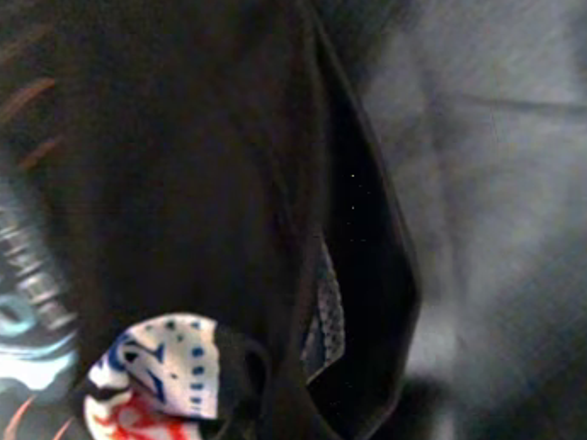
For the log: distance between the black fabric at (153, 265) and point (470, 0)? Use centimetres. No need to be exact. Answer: Best guess: 7 cm.
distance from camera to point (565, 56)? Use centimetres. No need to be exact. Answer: Its depth is about 9 cm.
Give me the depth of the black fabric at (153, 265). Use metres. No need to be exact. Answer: It's 0.10 m away.
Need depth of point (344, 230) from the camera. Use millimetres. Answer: 98 mm.
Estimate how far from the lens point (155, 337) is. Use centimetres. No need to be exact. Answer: Maybe 10 cm.
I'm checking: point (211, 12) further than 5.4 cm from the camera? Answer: Yes.
